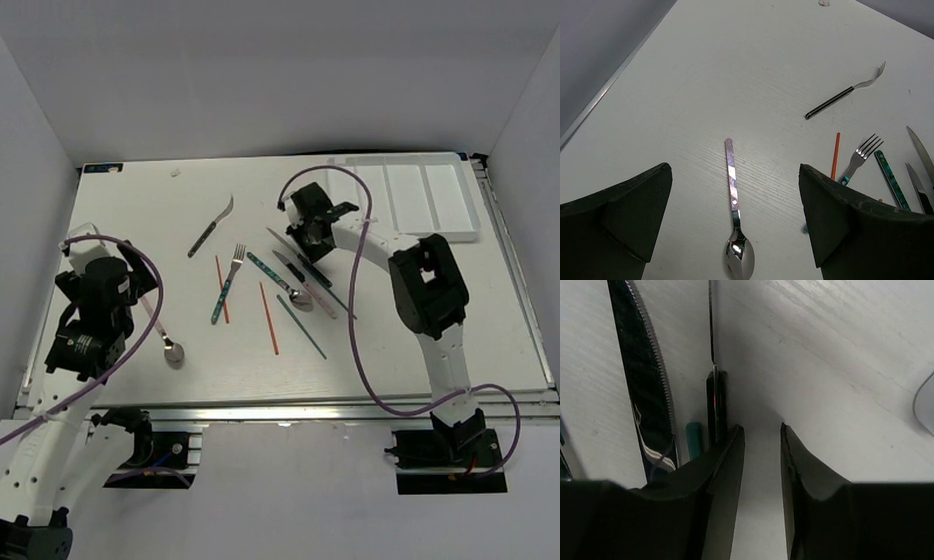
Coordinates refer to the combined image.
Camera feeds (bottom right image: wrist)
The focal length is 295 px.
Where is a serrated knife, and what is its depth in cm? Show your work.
Location: (640, 364)
Endpoints: (622, 361), (660, 353)
Size in the image = sqrt((660 - 622)**2 + (361 - 353)**2) = 39 px
Real size ~ 1.6 cm
Distance from the camera = focal length * real size / size in the image = 295 * 1.6 / 39 = 12.1 cm
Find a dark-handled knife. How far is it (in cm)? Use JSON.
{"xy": [715, 402], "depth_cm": 14.0}
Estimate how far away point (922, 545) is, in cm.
3.0
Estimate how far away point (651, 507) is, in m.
0.04
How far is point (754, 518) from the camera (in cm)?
17.6
